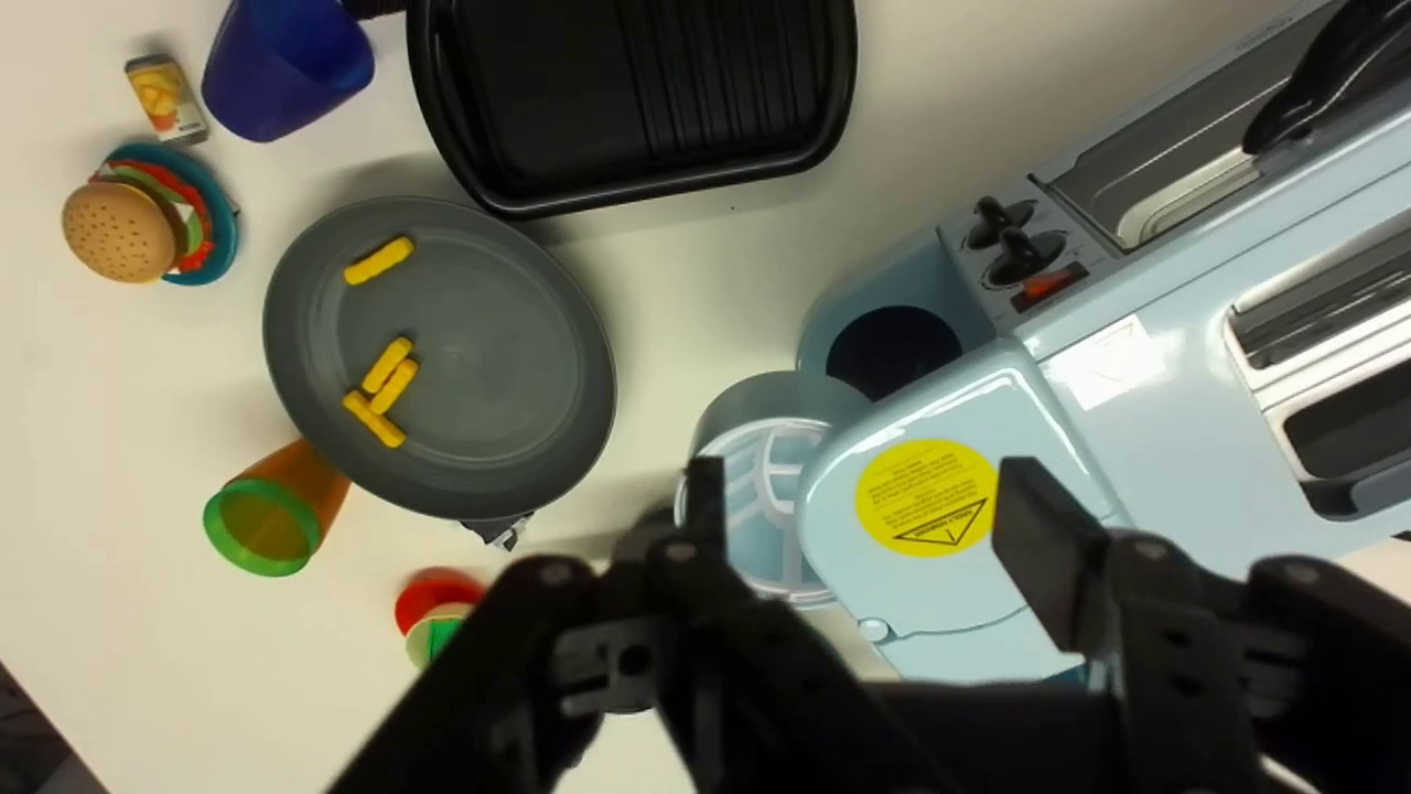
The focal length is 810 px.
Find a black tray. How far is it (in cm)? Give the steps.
Position in the image: (600, 100)
Opposite edges: (422, 109), (848, 109)
Apparent span = 848 - 422 = 426 px
Physical span ~ 26.0 cm
Depth = focal length * physical span / apparent span = 810 * 26.0 / 426 = 49.4 cm
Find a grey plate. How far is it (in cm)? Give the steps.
Position in the image: (502, 411)
Opposite edges: (309, 228), (569, 488)
Apparent span = sqrt((569 - 309)**2 + (488 - 228)**2) = 368 px
Physical span ~ 25.9 cm
Depth = focal length * physical span / apparent span = 810 * 25.9 / 368 = 57.0 cm
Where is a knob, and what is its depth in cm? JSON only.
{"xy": [982, 233], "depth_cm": 45.0}
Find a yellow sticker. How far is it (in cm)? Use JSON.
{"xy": [928, 483], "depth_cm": 36.5}
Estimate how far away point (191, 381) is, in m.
0.650
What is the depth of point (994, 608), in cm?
39.6
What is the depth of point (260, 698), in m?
0.843
